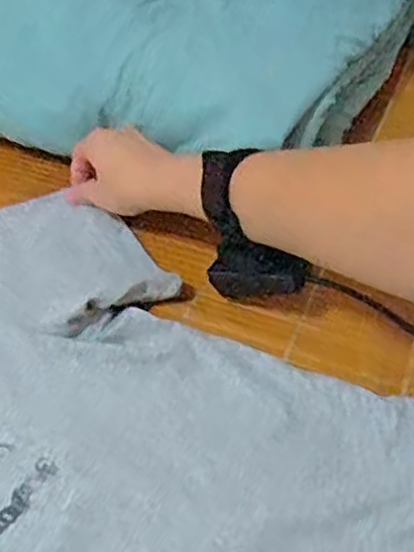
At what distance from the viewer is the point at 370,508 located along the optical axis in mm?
388

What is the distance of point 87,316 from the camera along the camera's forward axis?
18.74 inches

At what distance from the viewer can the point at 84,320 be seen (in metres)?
0.47

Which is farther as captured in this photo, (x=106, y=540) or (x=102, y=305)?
(x=102, y=305)

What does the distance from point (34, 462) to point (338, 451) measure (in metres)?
0.18

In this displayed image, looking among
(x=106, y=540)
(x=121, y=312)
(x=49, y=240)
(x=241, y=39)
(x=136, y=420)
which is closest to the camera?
(x=106, y=540)

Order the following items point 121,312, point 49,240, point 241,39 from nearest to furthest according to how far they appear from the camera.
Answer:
point 121,312
point 49,240
point 241,39

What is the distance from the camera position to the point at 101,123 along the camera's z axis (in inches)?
22.90

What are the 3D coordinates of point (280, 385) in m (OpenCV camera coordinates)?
(0.048, 0.071, 0.443)

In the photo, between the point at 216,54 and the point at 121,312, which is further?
the point at 216,54

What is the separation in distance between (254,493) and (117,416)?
9.8cm

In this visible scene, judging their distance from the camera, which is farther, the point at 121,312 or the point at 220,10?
the point at 220,10

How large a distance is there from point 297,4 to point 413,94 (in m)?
0.15

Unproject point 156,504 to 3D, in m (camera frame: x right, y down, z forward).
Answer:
(-0.030, 0.130, 0.395)

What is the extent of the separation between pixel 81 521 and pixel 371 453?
172 millimetres

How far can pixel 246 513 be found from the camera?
0.39 meters

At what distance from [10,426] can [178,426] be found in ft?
0.35

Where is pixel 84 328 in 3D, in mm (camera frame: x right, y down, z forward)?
(-87, 36, 471)

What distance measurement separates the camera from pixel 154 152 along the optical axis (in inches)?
20.74

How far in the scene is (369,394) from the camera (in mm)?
427

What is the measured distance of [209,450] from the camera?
42.0cm

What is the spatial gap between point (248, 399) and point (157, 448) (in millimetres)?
67

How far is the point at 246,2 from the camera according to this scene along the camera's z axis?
0.65 metres
